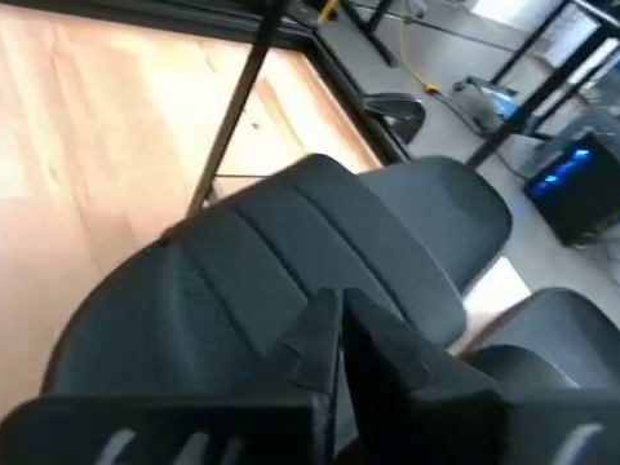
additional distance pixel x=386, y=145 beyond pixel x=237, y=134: 0.067 m.
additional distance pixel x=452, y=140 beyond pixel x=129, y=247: 2.433 m.
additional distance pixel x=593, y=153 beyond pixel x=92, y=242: 2.122 m.
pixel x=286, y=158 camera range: 0.325 m.
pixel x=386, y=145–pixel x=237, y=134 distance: 0.142 m.
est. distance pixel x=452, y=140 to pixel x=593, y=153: 0.763 m.
